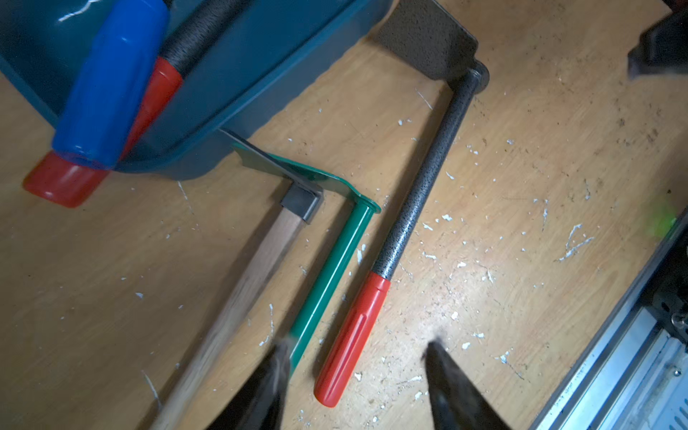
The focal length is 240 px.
Operator: How far ahead along the tool axis is the blue-gripped hoe located at (111,81) from the TCP (metres)? Just the number.
Robot: 0.093
Operator: Could you tell me how far to the left or right the blue-gripped hoe located at (111,81) is from the fingers (metres)? Just the number. Count right as positive.
Robot: -0.136
Operator: Where is the blue-gripped hoe located at (111,81) vertically relative to where my hand is pointing, in the wrist camera image (metres)? Just the number. Use signs: + is down.
Robot: -0.090
Operator: Estimate how far the red grip located at (353,338) sits to the left or right of the gripper tips. [metres] Just the number. Count right as positive.
Robot: +0.004
Operator: How far away along the pointing direction is the red grip located at (353,338) from the gripper fingertips (metres)? Just the number.
Robot: 0.084
